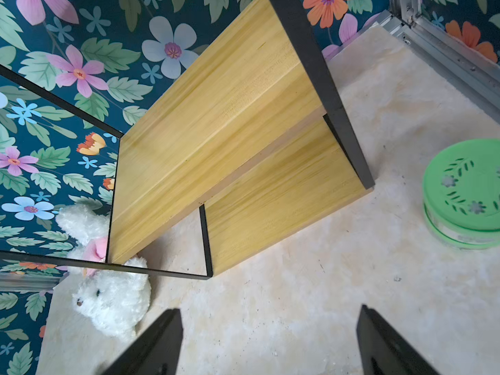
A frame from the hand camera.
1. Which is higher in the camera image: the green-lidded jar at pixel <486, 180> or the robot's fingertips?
the green-lidded jar at pixel <486, 180>
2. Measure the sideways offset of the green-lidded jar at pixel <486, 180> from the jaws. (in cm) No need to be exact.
15 centimeters to the right
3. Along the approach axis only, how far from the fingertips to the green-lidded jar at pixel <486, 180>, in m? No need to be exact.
0.09 meters
